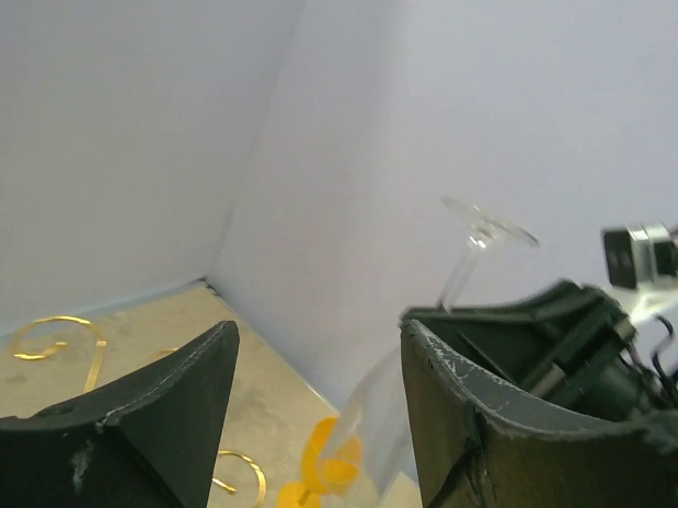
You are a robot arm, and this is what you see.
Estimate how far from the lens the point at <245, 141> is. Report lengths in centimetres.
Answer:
86.7 centimetres.
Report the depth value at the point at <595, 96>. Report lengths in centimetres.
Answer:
57.0 centimetres.
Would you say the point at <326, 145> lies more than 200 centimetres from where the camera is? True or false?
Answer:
False.
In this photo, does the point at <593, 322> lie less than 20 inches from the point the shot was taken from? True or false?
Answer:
True.
